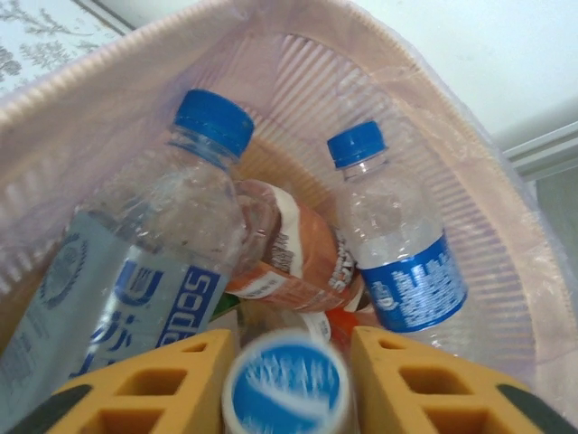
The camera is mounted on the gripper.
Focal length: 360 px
(1) Please determine whether the bottle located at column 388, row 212 is within 70 mm of the gripper's fingertips in straight-line distance.
(a) No
(b) Yes
Solution: (a)
(2) Does the gripper overshoot the blue label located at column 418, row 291 with its fingertips when it advances 100 mm in its pointing direction?
(a) Yes
(b) No
Solution: (a)
(3) The blue cap located at column 205, row 113 is the destination. Which way should the bottle be pushed: left or right?
(a) left
(b) right
Solution: (a)
(4) Which horizontal direction must the blue label itself travel to be centred in the picture?
(a) right
(b) left
Solution: (b)
(5) When the blue label is moved to the blue cap located at column 205, row 113, is the motion up or down in the image?
(a) down
(b) up
Solution: (b)
